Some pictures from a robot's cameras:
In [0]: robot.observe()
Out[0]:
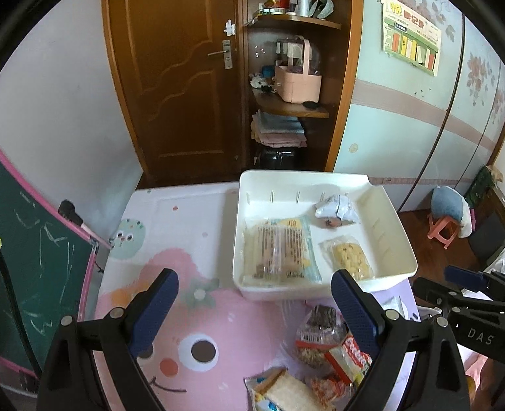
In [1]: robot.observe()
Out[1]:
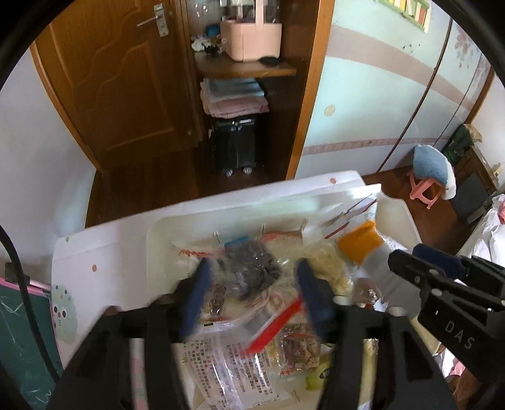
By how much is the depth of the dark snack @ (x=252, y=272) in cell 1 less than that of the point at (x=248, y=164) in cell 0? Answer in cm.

133.7 cm.

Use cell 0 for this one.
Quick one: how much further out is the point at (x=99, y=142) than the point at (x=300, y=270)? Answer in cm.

About 63.4 cm.

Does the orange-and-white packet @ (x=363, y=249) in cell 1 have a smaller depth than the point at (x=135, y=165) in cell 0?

Yes.

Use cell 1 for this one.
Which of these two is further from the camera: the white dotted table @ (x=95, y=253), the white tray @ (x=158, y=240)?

The white dotted table.

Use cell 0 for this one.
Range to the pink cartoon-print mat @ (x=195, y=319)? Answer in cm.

About 28.9 cm.

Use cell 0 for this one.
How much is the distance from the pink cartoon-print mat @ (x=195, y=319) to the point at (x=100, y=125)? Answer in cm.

About 124.1 cm.

